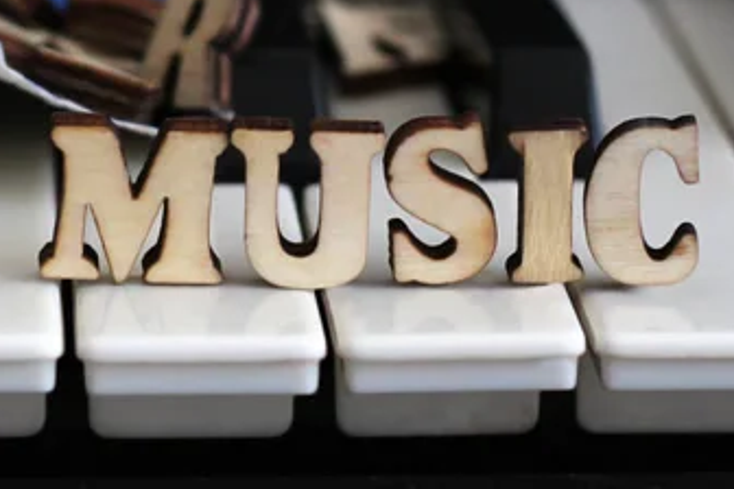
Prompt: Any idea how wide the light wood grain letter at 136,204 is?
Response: 16 millimeters

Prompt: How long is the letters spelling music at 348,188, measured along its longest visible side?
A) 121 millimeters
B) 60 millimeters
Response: B

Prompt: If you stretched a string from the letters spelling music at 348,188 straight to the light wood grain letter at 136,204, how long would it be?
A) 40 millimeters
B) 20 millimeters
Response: B

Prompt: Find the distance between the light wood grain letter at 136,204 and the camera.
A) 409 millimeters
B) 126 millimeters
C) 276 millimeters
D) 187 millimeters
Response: C

